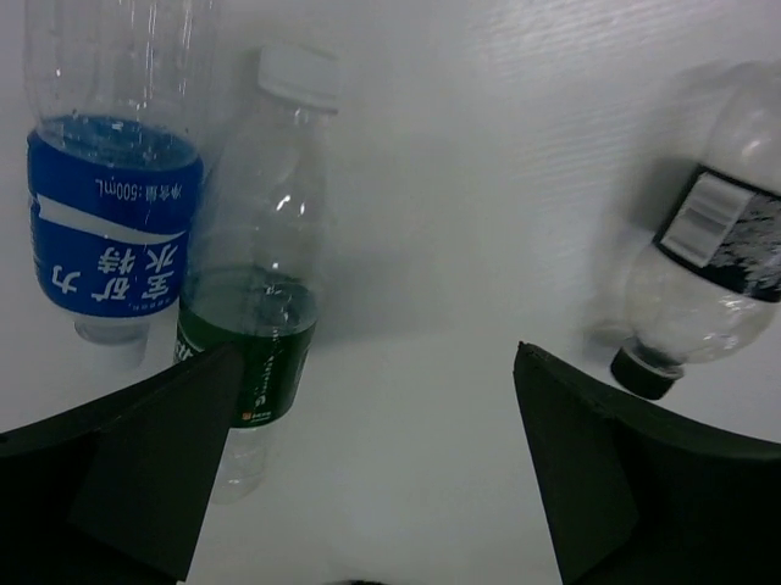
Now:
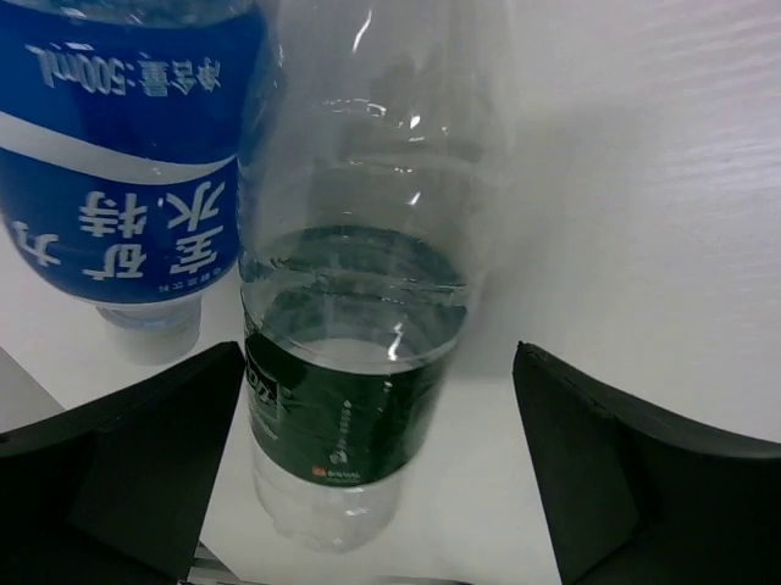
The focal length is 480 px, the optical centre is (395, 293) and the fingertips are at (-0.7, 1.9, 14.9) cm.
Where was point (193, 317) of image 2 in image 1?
[141, 340]
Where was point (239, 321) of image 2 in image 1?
[173, 335]
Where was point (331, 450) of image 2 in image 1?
[257, 396]
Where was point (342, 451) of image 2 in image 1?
[263, 395]
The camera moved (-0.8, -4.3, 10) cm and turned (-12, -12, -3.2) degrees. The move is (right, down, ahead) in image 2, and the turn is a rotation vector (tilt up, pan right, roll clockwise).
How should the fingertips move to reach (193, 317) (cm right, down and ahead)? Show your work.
Same point in image 1: (141, 340)
Lens distortion: small
With the camera's turn undone = (141, 340) rotated by (12, 12, 3.2) degrees = (259, 229)
Disparity in y = 229 - 317 = -88 px
Pixels from centre = 229 - 293 = -64 px
Depth = (focal length · move down - pixels from centre · move ahead) / disparity = (480 · (-4.3) - (-64) · 10) / (-88) = (-2064 - (-640)) / (-88) = -1424 / (-88) = 16.2 cm
Right of the camera = (x - centre x) · depth / focal length = (193 - 395) · 16.2 / 480 = -6.8 cm
Down from the camera = (y - centre y) · depth / focal length = (317 - 293) · 16.2 / 480 = 0.8 cm
From the fingertips = (right, down, depth) - fingertips = (-6.8, 0.8, 16.2) - (-0.7, 1.9, 14.9) = (-6.1, -1.1, 1.3) cm
Between the fingers? no
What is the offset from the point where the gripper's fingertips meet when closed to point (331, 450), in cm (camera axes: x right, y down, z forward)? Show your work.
Same point in image 1: (257, 396)
Lens distortion: small
With the camera's turn undone = (257, 396) rotated by (12, 12, 3.2) degrees = (361, 287)
Disparity in y = 287 - 450 = -163 px
Pixels from centre = 287 - 293 = -6 px
Depth = (focal length · move down - pixels from centre · move ahead) / disparity = (480 · (-4.3) - (-6) · 10) / (-163) = (-2064 - (-60)) / (-163) = -2004 / (-163) = 12.3 cm
Right of the camera = (x - centre x) · depth / focal length = (331 - 395) · 12.3 / 480 = -1.6 cm
Down from the camera = (y - centre y) · depth / focal length = (450 - 293) · 12.3 / 480 = 4.0 cm
From the fingertips = (right, down, depth) - fingertips = (-1.6, 4.0, 12.3) - (-0.7, 1.9, 14.9) = (-0.9, 2.1, -2.6) cm
Between the fingers? maybe
